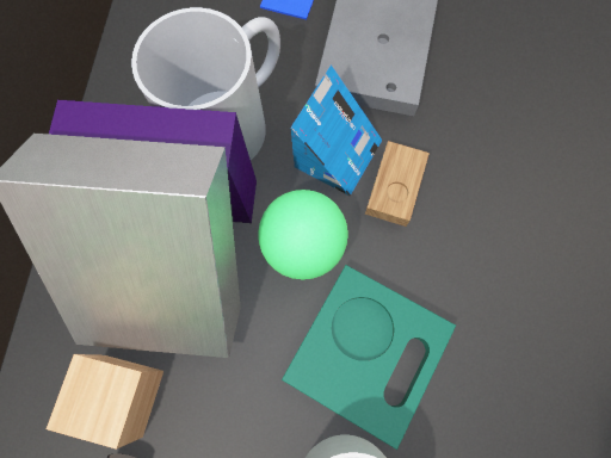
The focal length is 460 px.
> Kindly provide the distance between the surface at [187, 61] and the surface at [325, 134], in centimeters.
12
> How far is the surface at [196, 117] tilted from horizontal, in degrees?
0
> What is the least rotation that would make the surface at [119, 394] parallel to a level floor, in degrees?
0
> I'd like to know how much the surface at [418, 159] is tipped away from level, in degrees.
0
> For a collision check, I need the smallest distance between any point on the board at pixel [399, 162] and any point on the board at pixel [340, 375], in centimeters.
5
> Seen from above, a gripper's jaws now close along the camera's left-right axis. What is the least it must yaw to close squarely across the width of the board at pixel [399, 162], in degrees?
21
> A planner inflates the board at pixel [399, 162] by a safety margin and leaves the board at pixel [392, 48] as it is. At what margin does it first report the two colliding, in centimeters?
4
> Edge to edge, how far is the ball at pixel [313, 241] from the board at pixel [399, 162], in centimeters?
3
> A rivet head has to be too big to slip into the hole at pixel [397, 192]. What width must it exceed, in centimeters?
2
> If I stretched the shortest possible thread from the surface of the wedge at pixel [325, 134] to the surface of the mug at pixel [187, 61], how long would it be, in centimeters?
3
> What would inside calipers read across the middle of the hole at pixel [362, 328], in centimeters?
5
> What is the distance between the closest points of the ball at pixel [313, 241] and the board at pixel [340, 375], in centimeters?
1
